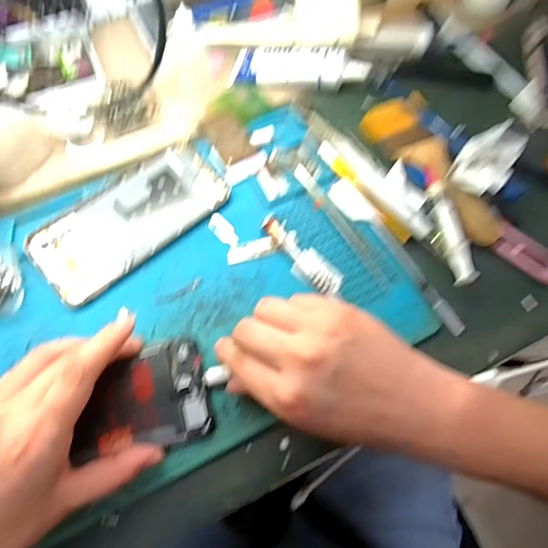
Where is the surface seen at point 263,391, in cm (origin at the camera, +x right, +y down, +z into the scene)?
(-0.6, 6.7, 23.3)

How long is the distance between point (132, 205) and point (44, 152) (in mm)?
111

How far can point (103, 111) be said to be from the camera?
38.3 centimetres

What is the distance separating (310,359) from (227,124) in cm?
25.3

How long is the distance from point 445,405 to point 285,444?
0.369 ft

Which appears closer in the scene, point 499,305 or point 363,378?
point 363,378

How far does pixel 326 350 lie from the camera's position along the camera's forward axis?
0.225 metres

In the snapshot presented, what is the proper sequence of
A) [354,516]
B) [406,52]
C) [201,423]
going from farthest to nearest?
[354,516] > [406,52] > [201,423]

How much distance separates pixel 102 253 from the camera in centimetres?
33.4

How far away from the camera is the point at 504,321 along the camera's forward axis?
1.052ft

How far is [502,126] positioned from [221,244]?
0.907 feet

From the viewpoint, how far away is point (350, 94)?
412 mm

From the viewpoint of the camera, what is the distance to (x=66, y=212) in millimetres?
344

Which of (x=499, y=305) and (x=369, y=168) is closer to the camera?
(x=499, y=305)

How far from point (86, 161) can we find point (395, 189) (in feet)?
0.943

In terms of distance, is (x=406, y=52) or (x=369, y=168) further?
(x=406, y=52)

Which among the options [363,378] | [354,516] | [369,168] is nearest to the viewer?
[363,378]

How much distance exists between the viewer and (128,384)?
291 millimetres

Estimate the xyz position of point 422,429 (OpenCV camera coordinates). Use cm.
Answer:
(8.2, 8.5, 22.5)

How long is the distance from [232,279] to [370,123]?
0.670 feet

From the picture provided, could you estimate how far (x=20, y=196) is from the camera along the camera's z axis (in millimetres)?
362

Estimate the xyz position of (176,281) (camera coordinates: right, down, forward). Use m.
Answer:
(-0.078, 0.006, 0.330)

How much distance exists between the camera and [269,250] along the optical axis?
0.340m
